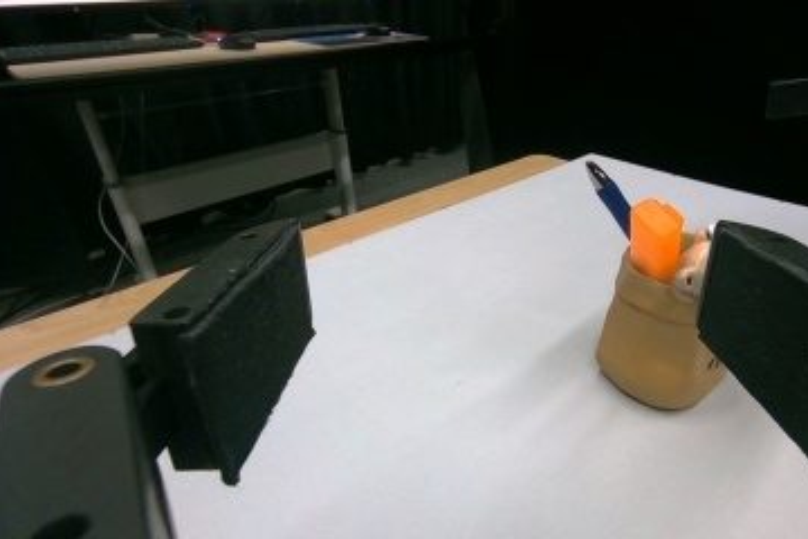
With y measured upward from the image's bottom edge, which of the small tan pouch-like cup at column 658, row 364 or the blue pen at column 607, row 187 comes first when sorting by y descending?
Answer:
the blue pen
If the left arm grips the orange marker at column 656, row 218 across its width and the right arm grips the small tan pouch-like cup at column 658, row 364 the same way, which arm's gripper is open wider, left arm or right arm?
Answer:
right arm
If you spun the picture half a turn, which of the orange marker at column 656, row 218 or the small tan pouch-like cup at column 658, row 364 would sit higher in the frame?
Answer:
the small tan pouch-like cup
Looking at a transparency of this image from the side where it reads correctly, is the blue pen at column 607, row 187 to the left or right?
Answer:
right
Is it a mistake to think the orange marker at column 656, row 218 is smaller in real life than the small tan pouch-like cup at column 658, row 364?
Answer:
no
In a list sorted by decreasing x-coordinate, would an object exactly at the image centre come before or after the blue pen at column 607, row 187?
Answer:
after
